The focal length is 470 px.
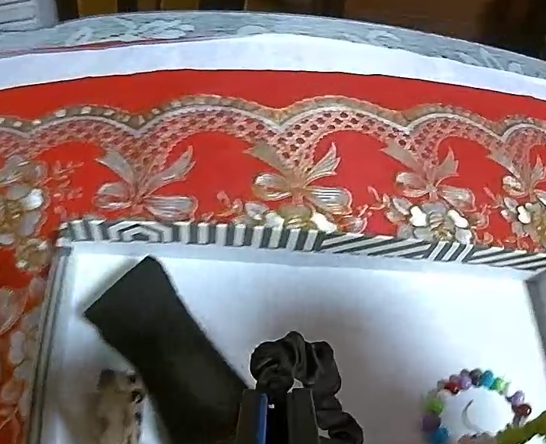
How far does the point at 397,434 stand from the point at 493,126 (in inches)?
12.35

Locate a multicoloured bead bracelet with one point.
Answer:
(468, 381)

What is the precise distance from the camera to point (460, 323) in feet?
0.937

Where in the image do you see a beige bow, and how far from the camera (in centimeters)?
(118,442), 19.3 centimeters

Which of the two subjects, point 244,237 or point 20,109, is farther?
point 20,109

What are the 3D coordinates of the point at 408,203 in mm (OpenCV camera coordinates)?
(100, -15, 339)

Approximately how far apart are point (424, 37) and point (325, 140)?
236mm

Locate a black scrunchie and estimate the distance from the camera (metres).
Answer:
[305, 370], 0.138 metres

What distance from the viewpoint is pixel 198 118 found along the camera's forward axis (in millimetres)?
355

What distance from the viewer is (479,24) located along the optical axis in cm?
85.1

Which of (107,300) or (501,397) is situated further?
(501,397)

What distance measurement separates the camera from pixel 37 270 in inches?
10.45

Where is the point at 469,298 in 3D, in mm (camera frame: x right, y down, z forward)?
(134, 49, 297)

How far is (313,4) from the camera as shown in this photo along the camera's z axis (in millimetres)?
863

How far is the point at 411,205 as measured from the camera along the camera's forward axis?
0.339 metres

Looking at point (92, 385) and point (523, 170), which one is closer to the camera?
point (92, 385)

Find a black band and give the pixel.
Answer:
(164,339)

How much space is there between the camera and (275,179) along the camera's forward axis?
0.331m

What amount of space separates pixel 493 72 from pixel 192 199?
37.9cm

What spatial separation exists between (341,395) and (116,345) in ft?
0.417

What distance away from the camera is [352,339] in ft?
0.881
